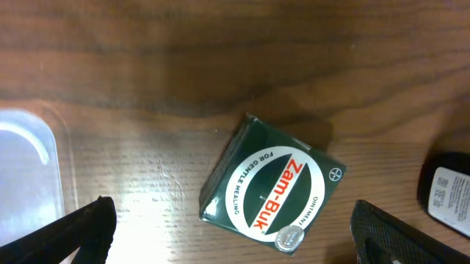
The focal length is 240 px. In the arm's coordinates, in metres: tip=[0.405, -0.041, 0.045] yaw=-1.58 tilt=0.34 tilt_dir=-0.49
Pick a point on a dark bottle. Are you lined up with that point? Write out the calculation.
Dark bottle: pixel (446, 192)
Where the gripper would land: (223, 190)
Gap right in the image ~ 0.145 m
Gap up in the image ~ -0.012 m
Image right, in the arm's axes = (cos(yaw), sin(yaw)) = (cos(-1.58), sin(-1.58)) = (-0.009, -1.000)
Image up, in the arm's axes = (-sin(yaw), cos(yaw)) = (1.000, -0.009)
Move = gap right * image right + gap up * image up = 0.145 * (-0.009, -1.000) + (-0.012) * (1.000, -0.009) = (-0.013, -0.145) m
Goal = tip + move = (0.405, -0.041) + (-0.013, -0.145) = (0.392, -0.186) m
Length of the move = sqrt((-0.013)**2 + (-0.145)**2) = 0.146 m
Lined up (within 0.02 m)? 0.146 >= 0.02, so no
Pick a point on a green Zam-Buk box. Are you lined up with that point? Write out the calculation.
Green Zam-Buk box: pixel (272, 180)
Where the gripper would land: (223, 190)
Gap right in the image ~ 0.025 m
Gap up in the image ~ 0.005 m
Image right, in the arm's axes = (cos(yaw), sin(yaw)) = (cos(-1.58), sin(-1.58)) = (-0.009, -1.000)
Image up, in the arm's axes = (-sin(yaw), cos(yaw)) = (1.000, -0.009)
Move = gap right * image right + gap up * image up = 0.025 * (-0.009, -1.000) + 0.005 * (1.000, -0.009) = (0.005, -0.025) m
Goal = tip + move = (0.405, -0.041) + (0.005, -0.025) = (0.410, -0.066) m
Length of the move = sqrt(0.005**2 + (-0.025)**2) = 0.025 m
Lined up (within 0.02 m)? 0.025 >= 0.02, so no
